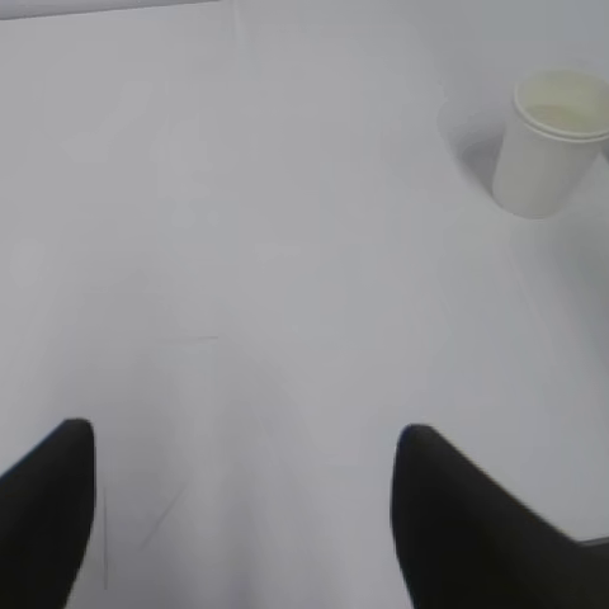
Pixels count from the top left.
Planning a pinch grasp on the cup: how wide is it? Answer in cm. Answer in JSON.
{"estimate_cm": 6.6}
From this vantage point, how far off is the cup? Answer in cm. Answer in JSON.
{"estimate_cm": 40.0}
